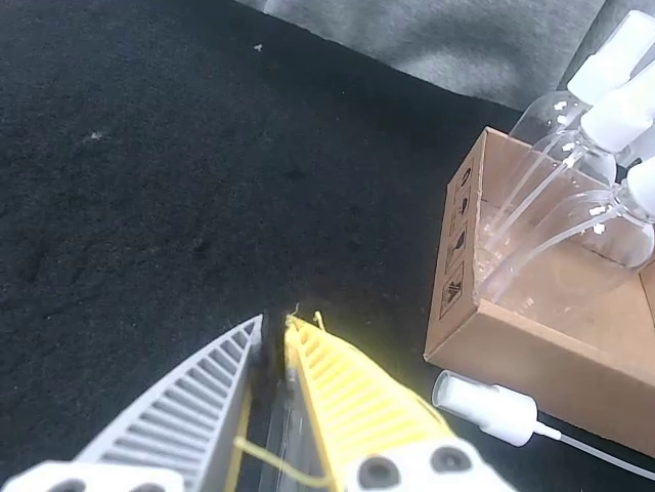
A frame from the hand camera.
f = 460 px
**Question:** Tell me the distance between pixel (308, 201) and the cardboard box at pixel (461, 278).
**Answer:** 10.9 cm or so.

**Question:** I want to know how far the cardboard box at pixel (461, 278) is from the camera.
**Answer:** 23.2 cm.

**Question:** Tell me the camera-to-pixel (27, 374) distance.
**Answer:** The camera is 18.6 cm from pixel (27, 374).

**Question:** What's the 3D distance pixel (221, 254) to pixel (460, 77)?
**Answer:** About 43.8 cm, straight-line.

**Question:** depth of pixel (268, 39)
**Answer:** It's roughly 41.9 cm from the lens.

